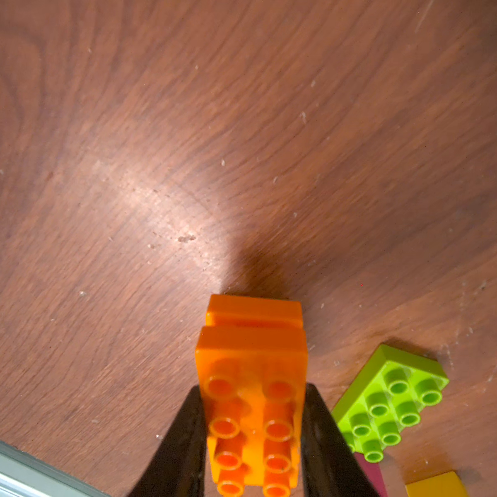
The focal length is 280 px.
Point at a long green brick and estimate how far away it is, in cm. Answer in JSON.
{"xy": [401, 382], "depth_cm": 12.0}
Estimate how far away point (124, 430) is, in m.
0.171
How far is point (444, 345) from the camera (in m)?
0.129
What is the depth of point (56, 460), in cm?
18.9
